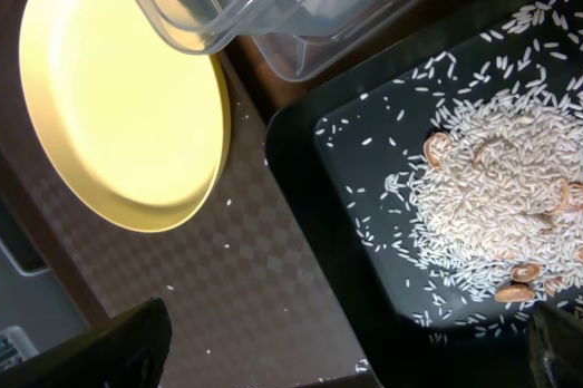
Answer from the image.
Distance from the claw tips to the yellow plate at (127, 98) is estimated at 25.9 centimetres.
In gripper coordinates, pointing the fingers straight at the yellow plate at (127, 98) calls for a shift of 16.2 centimetres to the left and 2.8 centimetres up.
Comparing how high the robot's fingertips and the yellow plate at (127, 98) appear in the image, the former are lower.
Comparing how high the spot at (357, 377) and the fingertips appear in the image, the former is lower.
